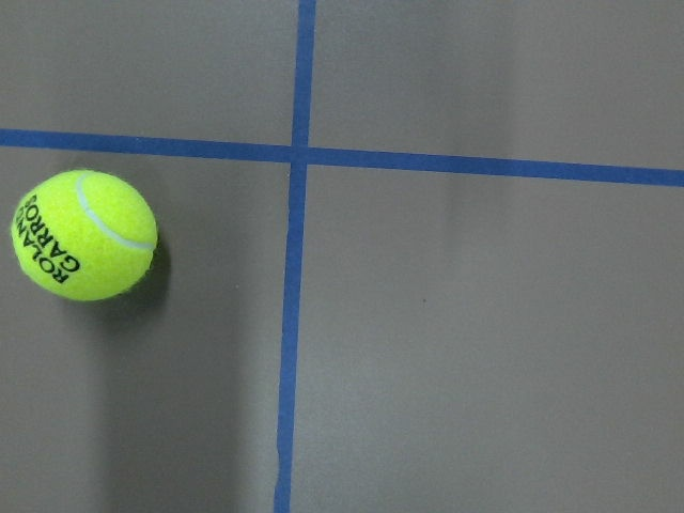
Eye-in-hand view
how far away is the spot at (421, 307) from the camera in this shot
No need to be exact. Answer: That's 31 cm.
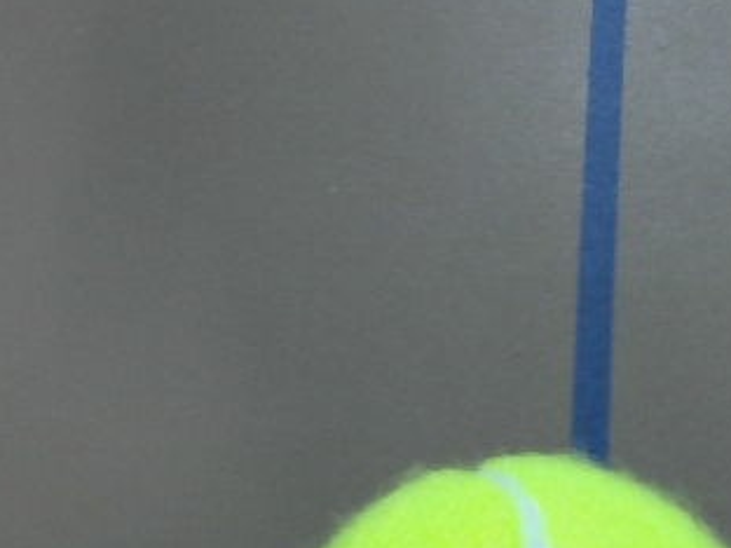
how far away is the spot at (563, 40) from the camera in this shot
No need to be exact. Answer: That's 31 cm.
